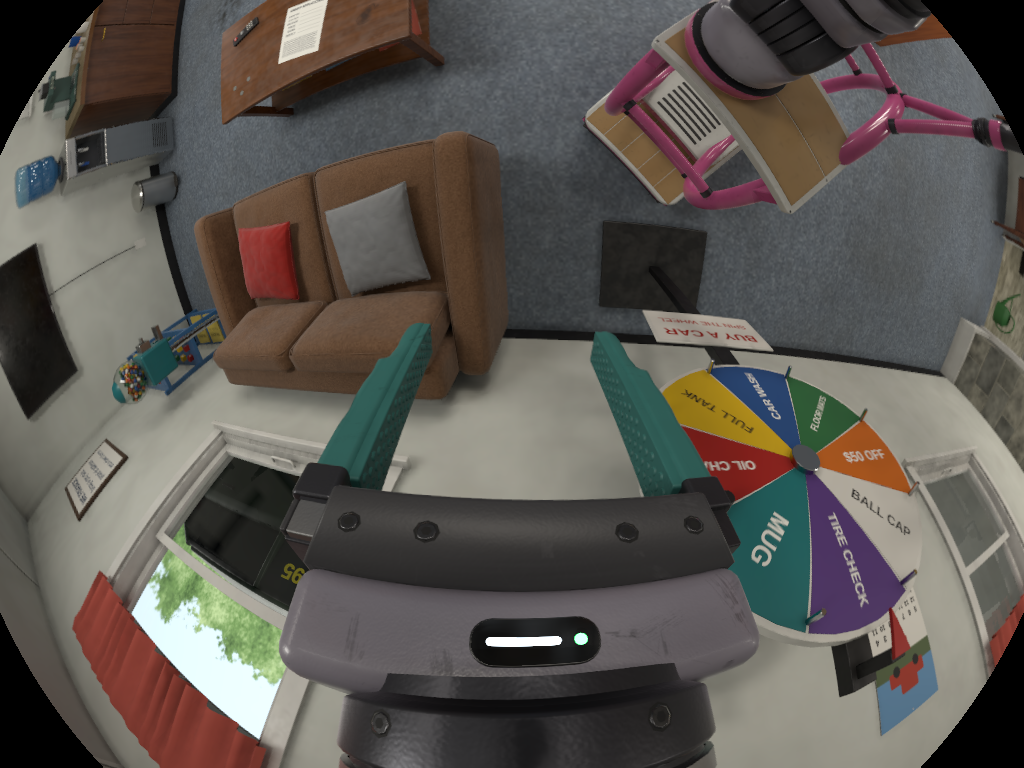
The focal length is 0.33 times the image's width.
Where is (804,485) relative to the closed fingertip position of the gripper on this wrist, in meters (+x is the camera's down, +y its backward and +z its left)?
(0.174, -0.190, -0.439)

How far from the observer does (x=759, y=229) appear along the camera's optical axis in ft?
3.93

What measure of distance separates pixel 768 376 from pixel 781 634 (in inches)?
21.80

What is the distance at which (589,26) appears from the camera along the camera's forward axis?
82.1 centimetres

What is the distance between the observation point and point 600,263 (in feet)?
4.81

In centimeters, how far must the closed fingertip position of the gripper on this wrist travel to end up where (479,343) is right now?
97.3

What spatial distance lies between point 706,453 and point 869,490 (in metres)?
0.33

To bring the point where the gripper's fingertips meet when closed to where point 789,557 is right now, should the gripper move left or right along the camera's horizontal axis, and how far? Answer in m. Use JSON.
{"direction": "right", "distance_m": 0.341}

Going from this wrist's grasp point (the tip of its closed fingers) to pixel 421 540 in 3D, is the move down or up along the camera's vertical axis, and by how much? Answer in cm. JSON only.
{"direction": "down", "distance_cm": 4.8}

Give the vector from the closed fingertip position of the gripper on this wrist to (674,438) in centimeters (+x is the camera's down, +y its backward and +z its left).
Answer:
(3.8, 7.2, -5.0)

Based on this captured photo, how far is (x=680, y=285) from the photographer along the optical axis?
142.7 centimetres

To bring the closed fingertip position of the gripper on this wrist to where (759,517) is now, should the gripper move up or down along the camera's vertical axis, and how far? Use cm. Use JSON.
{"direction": "down", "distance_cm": 19.6}

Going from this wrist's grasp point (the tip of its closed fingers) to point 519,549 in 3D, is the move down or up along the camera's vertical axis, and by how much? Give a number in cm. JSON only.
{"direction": "down", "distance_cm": 5.0}

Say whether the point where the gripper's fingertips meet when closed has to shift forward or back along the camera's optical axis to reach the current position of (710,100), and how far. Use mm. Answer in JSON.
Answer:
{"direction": "forward", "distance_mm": 167}

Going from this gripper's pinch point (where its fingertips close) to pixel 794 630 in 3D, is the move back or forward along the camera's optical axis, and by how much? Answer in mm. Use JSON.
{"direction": "forward", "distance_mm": 35}

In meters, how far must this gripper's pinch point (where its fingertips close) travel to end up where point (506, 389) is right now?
1.13

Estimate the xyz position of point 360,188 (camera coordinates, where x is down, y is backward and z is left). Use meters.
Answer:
(-0.707, -0.996, 0.548)

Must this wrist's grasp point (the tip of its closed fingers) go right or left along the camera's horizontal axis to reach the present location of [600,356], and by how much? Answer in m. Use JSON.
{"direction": "right", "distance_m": 0.041}

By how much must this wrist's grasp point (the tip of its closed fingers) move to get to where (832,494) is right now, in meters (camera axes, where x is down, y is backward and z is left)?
(0.190, -0.163, -0.488)

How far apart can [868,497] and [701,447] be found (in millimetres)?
335
